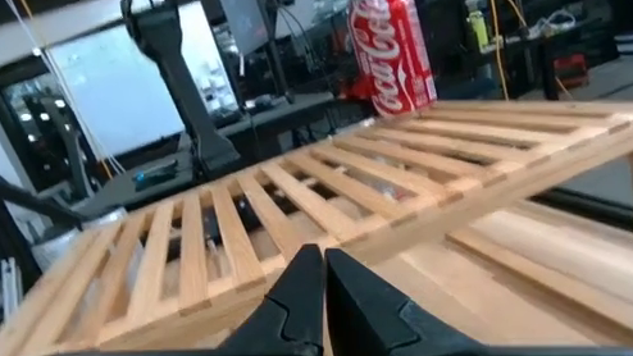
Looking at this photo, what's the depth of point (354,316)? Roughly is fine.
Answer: About 7 cm.
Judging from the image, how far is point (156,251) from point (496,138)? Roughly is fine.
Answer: About 22 cm.
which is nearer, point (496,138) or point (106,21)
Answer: Point (496,138).
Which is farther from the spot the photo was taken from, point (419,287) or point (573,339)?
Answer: Point (419,287).
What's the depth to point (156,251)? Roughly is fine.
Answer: About 23 cm.
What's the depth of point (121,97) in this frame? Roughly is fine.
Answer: About 337 cm.
